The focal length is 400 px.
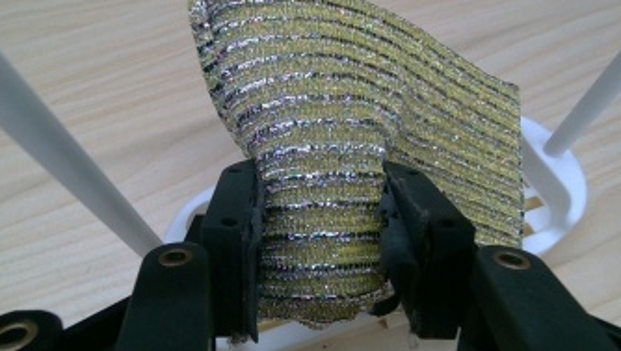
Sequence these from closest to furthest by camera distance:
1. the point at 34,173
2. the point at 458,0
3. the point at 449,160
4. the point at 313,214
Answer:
the point at 313,214 → the point at 449,160 → the point at 34,173 → the point at 458,0

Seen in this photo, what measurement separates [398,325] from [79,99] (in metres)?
0.204

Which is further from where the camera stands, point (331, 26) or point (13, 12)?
point (13, 12)

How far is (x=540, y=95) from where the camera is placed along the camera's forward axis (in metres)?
0.216

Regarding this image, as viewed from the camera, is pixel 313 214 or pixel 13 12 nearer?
pixel 313 214

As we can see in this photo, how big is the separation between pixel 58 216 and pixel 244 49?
0.145m

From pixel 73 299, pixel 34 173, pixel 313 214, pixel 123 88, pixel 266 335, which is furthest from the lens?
pixel 123 88

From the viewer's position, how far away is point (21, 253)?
175 millimetres

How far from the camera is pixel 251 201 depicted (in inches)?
3.30

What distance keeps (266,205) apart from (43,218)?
0.150m

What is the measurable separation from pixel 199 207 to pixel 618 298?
16.8cm

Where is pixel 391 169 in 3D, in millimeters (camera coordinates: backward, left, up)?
(-97, -19, 1)

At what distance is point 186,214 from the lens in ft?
0.504

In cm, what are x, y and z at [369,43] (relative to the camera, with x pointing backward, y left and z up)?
(-10.3, -1.5, 3.4)

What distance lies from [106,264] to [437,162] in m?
0.145

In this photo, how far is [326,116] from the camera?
0.315ft

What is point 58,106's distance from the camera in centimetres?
21.7

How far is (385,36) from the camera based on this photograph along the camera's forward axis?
0.107 m

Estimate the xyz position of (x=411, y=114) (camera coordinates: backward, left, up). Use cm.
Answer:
(-10.8, -2.7, 1.6)

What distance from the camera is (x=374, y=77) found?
10.2 cm

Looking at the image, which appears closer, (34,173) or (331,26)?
(331,26)

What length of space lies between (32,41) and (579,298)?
322mm

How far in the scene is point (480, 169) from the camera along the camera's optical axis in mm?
117
